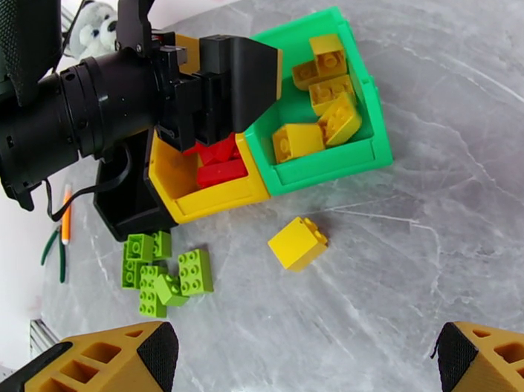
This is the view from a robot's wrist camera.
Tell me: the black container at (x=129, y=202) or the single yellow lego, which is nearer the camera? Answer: single yellow lego
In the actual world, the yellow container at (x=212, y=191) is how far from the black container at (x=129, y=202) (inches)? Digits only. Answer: 7.1
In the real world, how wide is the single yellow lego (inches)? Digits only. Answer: 1.8
